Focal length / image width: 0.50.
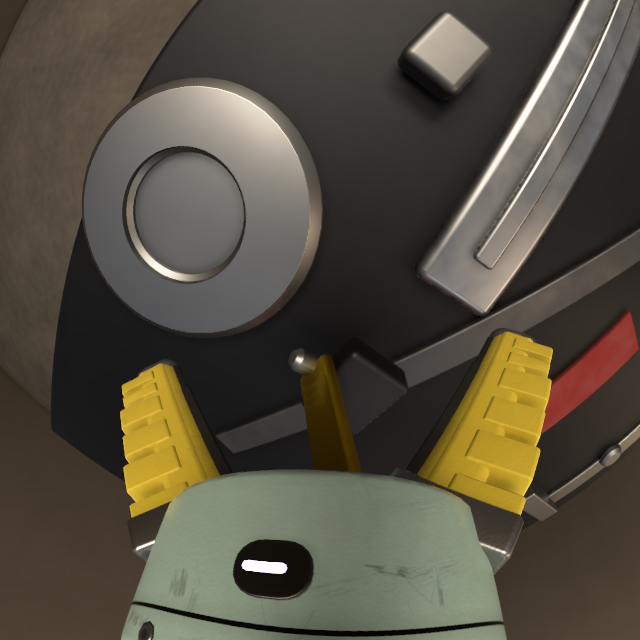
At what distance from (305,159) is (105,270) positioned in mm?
217

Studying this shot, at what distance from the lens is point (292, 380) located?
0.328m

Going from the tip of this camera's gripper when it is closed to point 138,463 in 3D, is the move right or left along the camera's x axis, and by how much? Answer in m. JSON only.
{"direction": "left", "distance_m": 0.050}

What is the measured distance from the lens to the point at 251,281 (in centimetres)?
26.3

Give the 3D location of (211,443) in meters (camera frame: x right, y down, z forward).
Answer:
(-0.028, 0.032, 0.076)

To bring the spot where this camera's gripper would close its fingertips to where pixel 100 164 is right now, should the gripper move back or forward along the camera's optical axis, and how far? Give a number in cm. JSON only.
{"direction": "forward", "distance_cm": 10.1}

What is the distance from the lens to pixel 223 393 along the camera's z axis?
34.3cm

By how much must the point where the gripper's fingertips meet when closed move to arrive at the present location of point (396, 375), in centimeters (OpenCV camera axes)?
(5.6, 2.1, 12.8)

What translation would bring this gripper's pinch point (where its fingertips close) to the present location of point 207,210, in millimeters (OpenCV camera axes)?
(-100, -116, 135)

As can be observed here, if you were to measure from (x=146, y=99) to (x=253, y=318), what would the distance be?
0.215m

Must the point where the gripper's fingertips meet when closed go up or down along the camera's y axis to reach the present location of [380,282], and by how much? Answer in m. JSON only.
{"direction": "up", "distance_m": 0.055}

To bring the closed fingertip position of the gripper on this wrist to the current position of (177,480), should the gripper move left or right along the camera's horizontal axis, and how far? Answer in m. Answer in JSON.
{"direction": "left", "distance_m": 0.037}

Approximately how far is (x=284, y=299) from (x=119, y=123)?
0.715 ft

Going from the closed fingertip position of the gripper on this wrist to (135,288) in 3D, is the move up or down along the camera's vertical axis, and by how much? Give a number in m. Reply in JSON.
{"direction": "up", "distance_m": 0.053}

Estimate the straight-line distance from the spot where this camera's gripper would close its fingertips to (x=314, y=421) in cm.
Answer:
10.4

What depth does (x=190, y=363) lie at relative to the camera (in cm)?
32.7

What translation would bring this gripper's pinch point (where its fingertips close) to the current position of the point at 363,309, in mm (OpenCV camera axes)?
(35, -32, 170)

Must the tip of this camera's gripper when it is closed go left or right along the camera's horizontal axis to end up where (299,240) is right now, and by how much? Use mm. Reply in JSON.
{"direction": "left", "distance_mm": 20}

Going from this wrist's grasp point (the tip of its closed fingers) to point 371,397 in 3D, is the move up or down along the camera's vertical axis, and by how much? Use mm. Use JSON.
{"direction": "down", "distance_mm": 39}

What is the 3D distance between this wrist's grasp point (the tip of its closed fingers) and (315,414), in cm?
10.4
